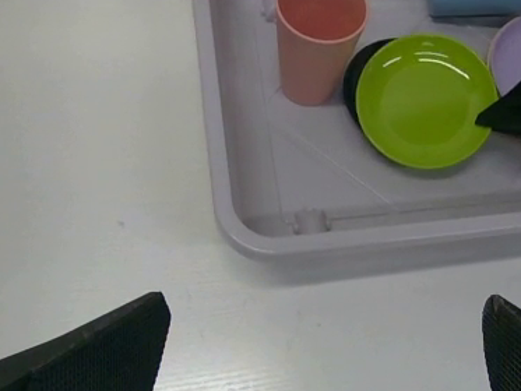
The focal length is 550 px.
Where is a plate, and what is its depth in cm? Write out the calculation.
Pixel: (425, 88)
Opposite edges: (356, 102), (492, 102)
Size in pixels = 492 − 356 = 136 px
True size ≈ 14.7 cm
Distance = focal length × true size / size in pixels = 550 × 14.7 / 136 = 59.4 cm
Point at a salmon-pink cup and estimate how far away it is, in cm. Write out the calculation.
Pixel: (320, 6)
Opposite edges: (277, 36), (359, 36)
Size in pixels = 359 − 277 = 82 px
True size ≈ 7.7 cm
Distance = focal length × true size / size in pixels = 550 × 7.7 / 82 = 51.6 cm
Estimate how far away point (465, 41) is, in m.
0.68
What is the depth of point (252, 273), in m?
0.55
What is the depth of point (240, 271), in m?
0.54
